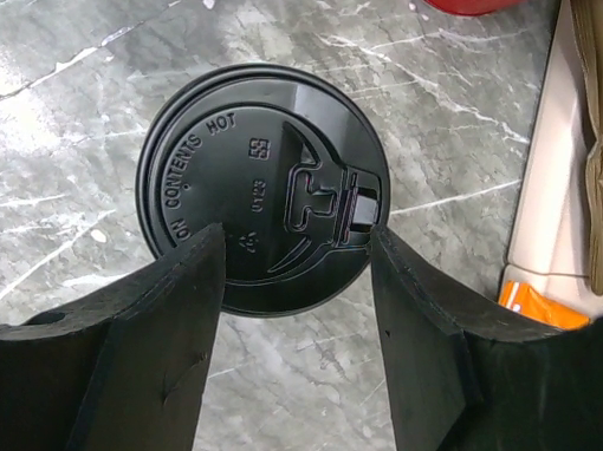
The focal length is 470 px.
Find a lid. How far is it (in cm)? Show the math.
Pixel: (259, 150)
Endpoints: (163, 107), (365, 265)
Apparent size = √((365 - 163)² + (265 - 107)²) = 256 px
True size ≈ 8.5 cm
Depth = focal length · true size / apparent size = 470 · 8.5 / 256 = 15.6 cm
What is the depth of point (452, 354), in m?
0.060
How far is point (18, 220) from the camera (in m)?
0.246
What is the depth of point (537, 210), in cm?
30.2
